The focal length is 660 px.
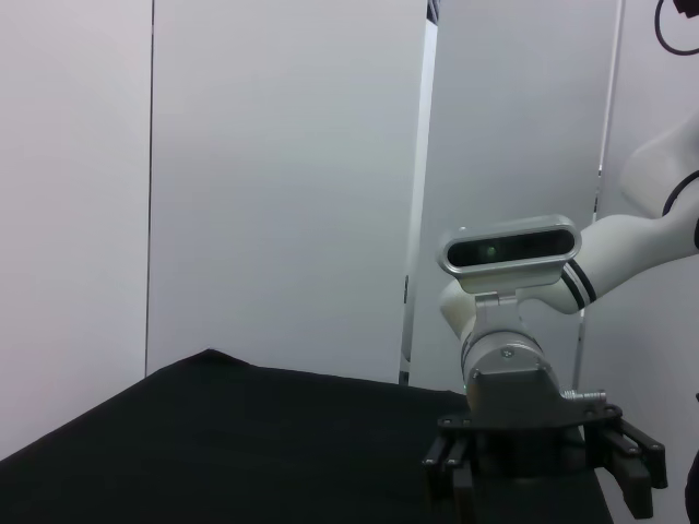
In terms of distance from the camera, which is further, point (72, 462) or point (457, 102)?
point (457, 102)

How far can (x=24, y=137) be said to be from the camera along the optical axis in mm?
694

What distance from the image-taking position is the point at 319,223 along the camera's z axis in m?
0.970

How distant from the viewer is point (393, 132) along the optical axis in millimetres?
950

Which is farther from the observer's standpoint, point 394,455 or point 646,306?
point 646,306

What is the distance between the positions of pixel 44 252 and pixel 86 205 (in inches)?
3.91

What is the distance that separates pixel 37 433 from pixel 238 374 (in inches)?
11.90

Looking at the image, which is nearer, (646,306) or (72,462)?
(72,462)

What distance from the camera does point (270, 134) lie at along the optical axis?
956mm

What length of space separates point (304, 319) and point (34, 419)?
0.393m

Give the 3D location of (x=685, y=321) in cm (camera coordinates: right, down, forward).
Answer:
(64.0, 10.6, 125.4)

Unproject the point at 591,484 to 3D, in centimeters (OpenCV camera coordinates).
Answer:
(26.2, 23.1, 70.7)

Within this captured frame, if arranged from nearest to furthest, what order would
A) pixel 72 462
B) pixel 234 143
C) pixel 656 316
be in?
1. pixel 72 462
2. pixel 234 143
3. pixel 656 316

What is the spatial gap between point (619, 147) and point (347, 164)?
31.34 inches

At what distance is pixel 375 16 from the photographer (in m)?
0.926

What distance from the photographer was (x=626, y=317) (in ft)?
4.626

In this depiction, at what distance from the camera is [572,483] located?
705 mm

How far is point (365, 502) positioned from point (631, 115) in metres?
1.145

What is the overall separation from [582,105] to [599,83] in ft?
0.187

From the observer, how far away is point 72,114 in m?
0.773

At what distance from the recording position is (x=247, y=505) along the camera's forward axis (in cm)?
62.1

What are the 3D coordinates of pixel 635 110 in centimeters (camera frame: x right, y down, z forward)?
(62.5, -33.0, 143.4)

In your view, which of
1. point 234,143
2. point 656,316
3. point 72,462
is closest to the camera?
point 72,462
